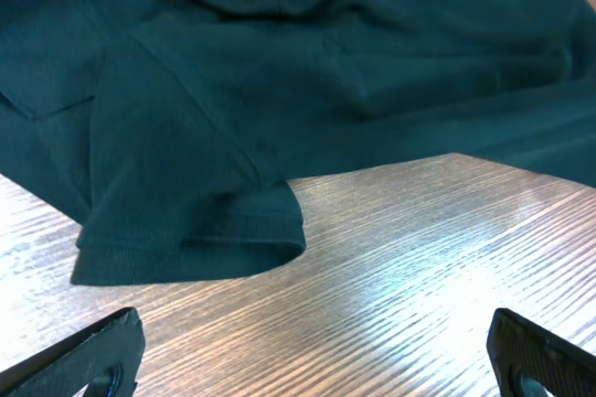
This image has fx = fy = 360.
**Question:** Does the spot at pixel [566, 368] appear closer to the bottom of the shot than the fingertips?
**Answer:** Yes.

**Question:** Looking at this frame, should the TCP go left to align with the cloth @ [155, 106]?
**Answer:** Yes.

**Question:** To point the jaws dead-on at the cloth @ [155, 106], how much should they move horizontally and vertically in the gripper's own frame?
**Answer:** Left 8.6 centimetres, then up 3.3 centimetres.

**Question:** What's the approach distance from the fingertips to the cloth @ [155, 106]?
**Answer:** 12.0 centimetres.

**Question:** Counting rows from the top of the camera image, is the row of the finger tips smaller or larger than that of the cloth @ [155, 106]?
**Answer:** Larger.

